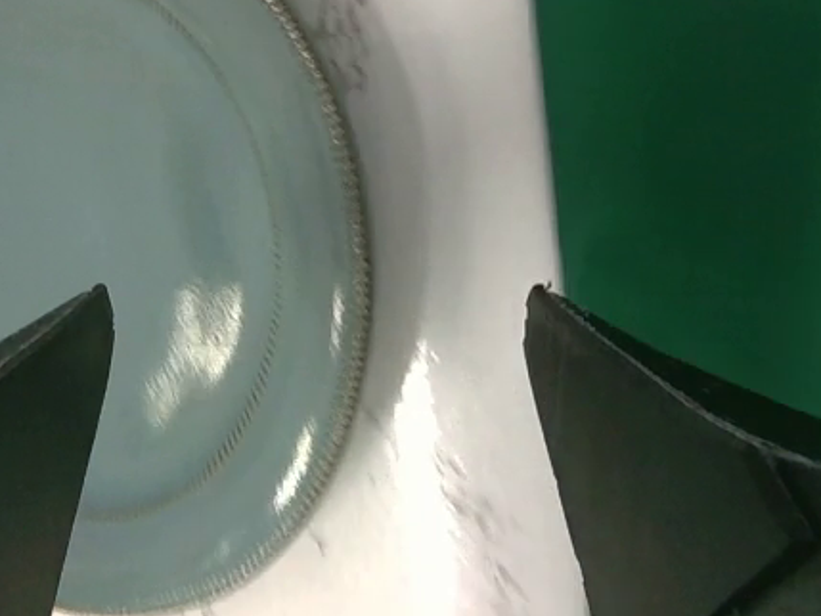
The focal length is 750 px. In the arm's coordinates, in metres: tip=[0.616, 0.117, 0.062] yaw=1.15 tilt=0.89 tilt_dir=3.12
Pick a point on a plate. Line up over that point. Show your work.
Plate: at (64, 94)
Where the gripper would land: (371, 287)
Offset right in the picture ~ -0.097 m
Offset up in the picture ~ 0.050 m
Picture right, in the arm's axes = (cos(yaw), sin(yaw)) = (cos(1.15), sin(1.15)) = (0.408, 0.913)
Picture up, in the arm's axes = (-sin(yaw), cos(yaw)) = (-0.913, 0.408)
Move = offset right * picture right + offset up * picture up = -0.097 * (0.408, 0.913) + 0.050 * (-0.913, 0.408) = (-0.085, -0.068) m
Target = tip + move = (0.616, 0.117) + (-0.085, -0.068) = (0.531, 0.049) m
Length of the move = sqrt((-0.085)**2 + (-0.068)**2) = 0.109 m
Already lined up (within 0.02 m)? 0.109 >= 0.02, so no
